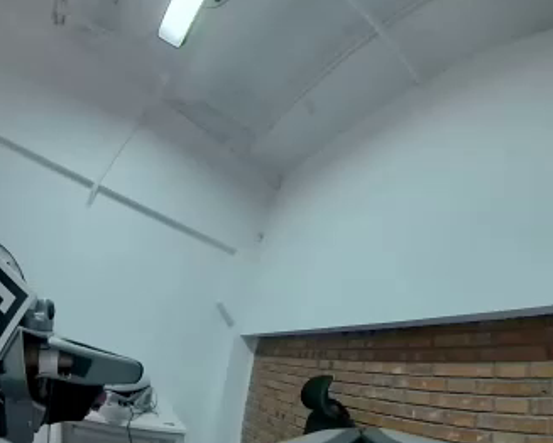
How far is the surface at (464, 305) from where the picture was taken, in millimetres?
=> 640
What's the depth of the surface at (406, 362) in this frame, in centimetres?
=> 83.5
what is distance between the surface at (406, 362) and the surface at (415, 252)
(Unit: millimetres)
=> 469
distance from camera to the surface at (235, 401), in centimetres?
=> 177.5
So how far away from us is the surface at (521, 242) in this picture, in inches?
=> 22.7
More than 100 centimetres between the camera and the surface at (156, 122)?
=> yes
